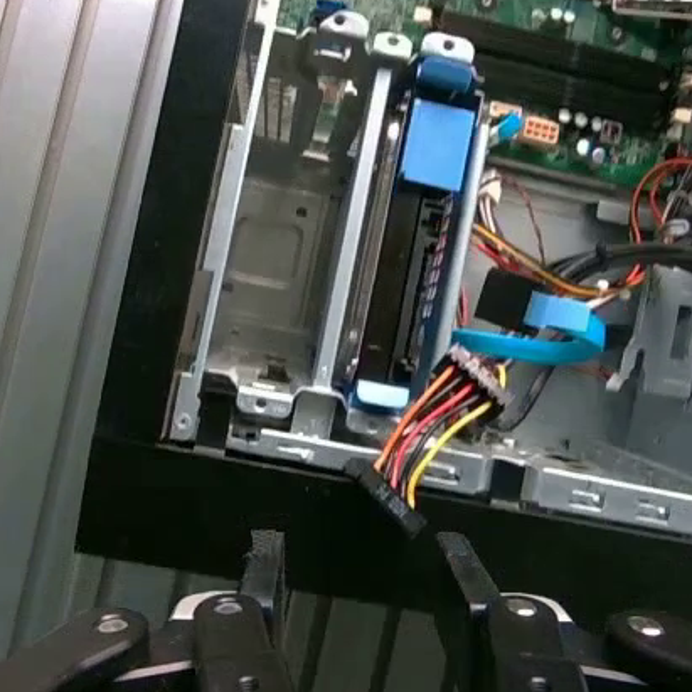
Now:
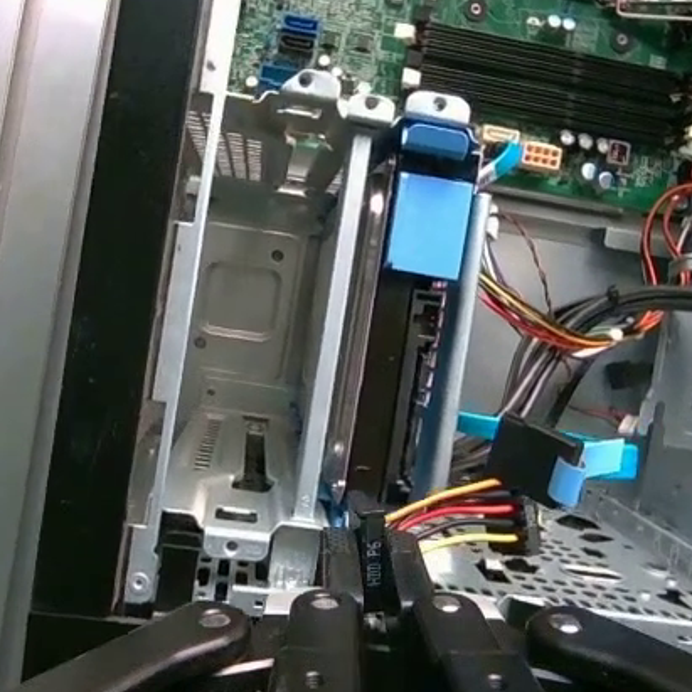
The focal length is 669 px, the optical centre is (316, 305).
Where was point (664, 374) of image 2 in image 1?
[645, 324]
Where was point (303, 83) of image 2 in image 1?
[338, 22]
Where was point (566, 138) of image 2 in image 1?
[564, 117]
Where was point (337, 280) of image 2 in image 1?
[358, 188]
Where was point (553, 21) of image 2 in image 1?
[555, 13]
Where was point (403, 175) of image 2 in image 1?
[416, 102]
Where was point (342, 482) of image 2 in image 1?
[355, 360]
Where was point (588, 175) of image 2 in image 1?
[582, 151]
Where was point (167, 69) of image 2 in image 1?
out of view
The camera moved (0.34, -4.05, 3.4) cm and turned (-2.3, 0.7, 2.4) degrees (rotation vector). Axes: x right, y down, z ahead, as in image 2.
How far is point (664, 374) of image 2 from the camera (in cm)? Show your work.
Same point in image 1: (645, 324)
Lens distortion: small
Without the rotation = (645, 324) rotated by (2.3, -0.7, -2.4) degrees = (635, 284)
Disparity in y = 284 - 374 = -90 px
Pixels from centre = 284 - 305 = -21 px
Depth = (focal length * move down - pixels from centre * move ahead) / disparity = (669 * (-4.05) - (-21) * 3.4) / (-90) = (-2709.45 - (-71.4)) / (-90) = -2638.05 / (-90) = 29.3 cm
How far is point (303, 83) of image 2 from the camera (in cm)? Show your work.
Same point in image 1: (338, 22)
Lens distortion: small
Without the rotation = (338, 22) rotated by (2.3, -0.7, -2.4) degrees = (317, -11)
Disparity in y = -11 - 83 = -94 px
Pixels from centre = -11 - 305 = -316 px
Depth = (focal length * move down - pixels from centre * move ahead) / disparity = (669 * (-4.05) - (-316) * 3.4) / (-94) = (-2709.45 - (-1074.4)) / (-94) = -1635.05 / (-94) = 17.4 cm
